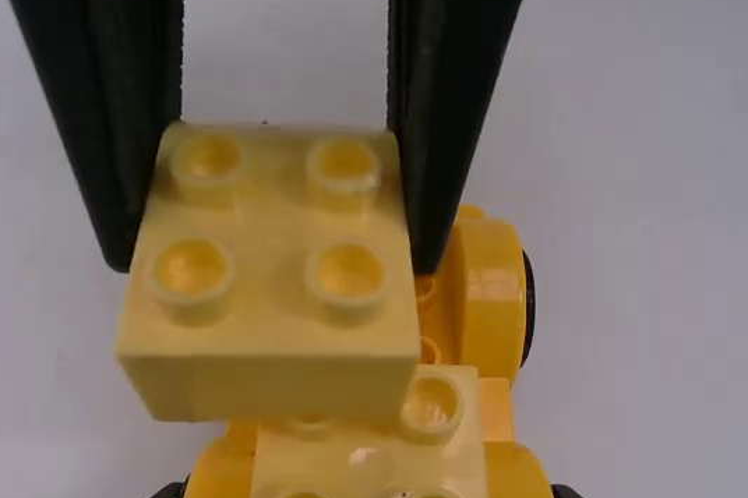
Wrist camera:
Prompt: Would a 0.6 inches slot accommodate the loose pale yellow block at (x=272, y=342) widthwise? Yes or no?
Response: No.

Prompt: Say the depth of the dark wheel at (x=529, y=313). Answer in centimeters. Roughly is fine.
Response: 10 centimeters or so.

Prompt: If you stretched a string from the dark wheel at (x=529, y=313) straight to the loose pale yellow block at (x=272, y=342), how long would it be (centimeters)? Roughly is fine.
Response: About 6 centimeters apart.

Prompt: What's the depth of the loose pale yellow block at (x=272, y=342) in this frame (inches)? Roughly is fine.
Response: I'd say 2 inches.

